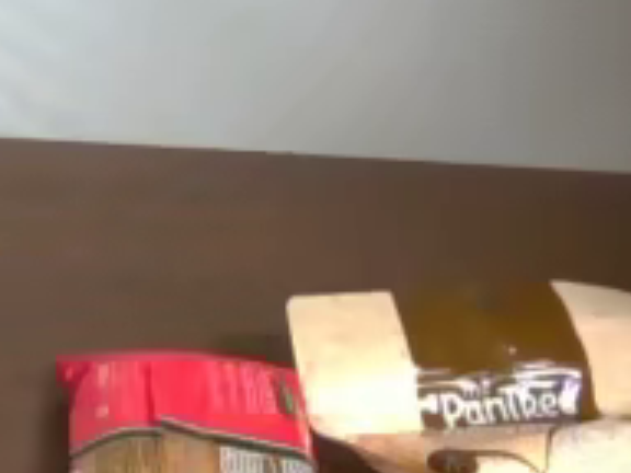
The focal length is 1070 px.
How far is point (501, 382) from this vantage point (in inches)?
16.90

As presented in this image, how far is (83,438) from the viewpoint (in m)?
0.347

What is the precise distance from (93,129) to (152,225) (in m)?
0.105

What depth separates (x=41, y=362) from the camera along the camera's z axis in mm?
420

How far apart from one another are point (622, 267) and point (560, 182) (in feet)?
0.358

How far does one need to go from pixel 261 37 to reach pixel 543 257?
7.78 inches

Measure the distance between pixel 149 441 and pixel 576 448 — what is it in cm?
15.2

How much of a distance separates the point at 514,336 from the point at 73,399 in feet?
0.576

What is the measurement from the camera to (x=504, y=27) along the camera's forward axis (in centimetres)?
68.4

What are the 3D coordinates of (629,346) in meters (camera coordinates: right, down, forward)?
(0.117, 0.044, 0.452)

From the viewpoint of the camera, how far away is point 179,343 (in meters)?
0.458

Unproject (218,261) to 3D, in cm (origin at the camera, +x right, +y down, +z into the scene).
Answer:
(-4.9, 1.2, 53.2)

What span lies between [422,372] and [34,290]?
17.2cm

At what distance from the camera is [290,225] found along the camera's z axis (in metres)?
0.589

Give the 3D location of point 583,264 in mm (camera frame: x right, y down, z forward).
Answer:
(138, 17, 628)

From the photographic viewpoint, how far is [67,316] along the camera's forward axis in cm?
45.6

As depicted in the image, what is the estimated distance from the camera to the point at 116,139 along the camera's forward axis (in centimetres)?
63.6

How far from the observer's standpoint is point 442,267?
1.915 feet
